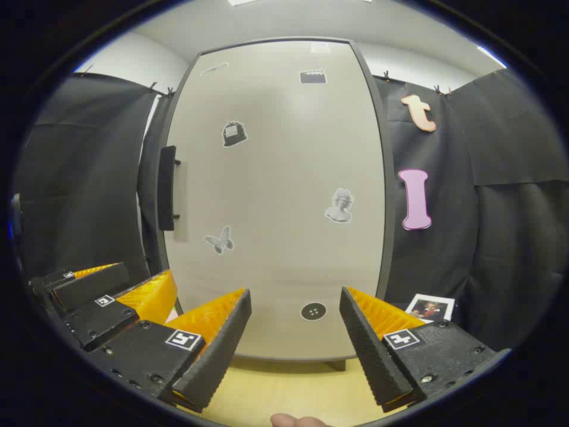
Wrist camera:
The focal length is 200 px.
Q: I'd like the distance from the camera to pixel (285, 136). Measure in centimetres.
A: It's roughly 25.3 centimetres from the lens.
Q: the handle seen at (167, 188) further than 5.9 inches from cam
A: Yes.
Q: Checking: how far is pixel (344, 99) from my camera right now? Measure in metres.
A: Its depth is about 0.236 metres.
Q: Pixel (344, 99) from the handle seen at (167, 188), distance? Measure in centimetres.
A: Somewhere around 30.8 centimetres.
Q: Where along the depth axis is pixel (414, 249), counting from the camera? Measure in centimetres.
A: About 70.8 centimetres from the camera.
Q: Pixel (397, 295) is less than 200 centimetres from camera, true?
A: Yes.
